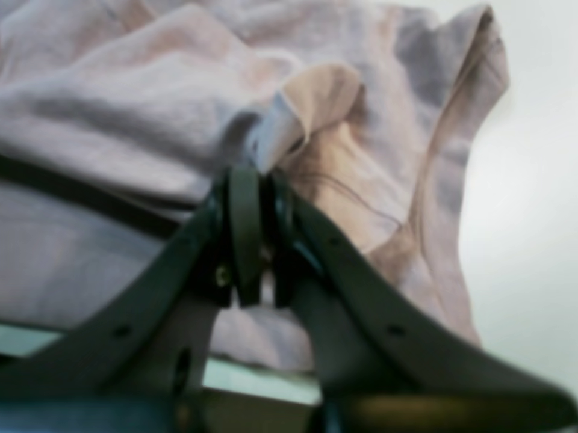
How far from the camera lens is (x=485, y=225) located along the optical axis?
17.6 centimetres

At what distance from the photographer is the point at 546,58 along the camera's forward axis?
0.188 m

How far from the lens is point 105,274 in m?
0.145

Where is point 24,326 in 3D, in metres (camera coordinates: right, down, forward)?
(-0.119, 0.050, 0.138)

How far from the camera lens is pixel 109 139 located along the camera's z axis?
0.137 m

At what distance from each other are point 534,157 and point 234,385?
7.45 inches

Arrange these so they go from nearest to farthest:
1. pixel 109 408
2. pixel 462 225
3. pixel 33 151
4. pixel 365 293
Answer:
pixel 109 408 < pixel 365 293 < pixel 33 151 < pixel 462 225

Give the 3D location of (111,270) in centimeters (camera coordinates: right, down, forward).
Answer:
(-8.2, 2.5, 14.5)

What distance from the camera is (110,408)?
3.5 cm

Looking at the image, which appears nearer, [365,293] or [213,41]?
[365,293]

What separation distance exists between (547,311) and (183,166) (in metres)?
0.191

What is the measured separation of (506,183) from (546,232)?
1.27 inches

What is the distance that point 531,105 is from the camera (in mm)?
185

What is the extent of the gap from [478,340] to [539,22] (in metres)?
0.174

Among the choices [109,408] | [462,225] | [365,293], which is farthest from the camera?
[462,225]

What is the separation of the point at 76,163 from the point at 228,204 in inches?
3.30

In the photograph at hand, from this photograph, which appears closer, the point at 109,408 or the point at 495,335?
the point at 109,408

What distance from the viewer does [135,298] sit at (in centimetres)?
6.3

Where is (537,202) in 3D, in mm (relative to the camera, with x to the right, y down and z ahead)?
(127, -7, 180)

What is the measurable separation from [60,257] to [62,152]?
0.157ft

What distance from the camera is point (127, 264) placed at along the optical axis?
146 mm

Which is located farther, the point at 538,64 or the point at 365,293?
the point at 538,64

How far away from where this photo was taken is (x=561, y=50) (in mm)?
190
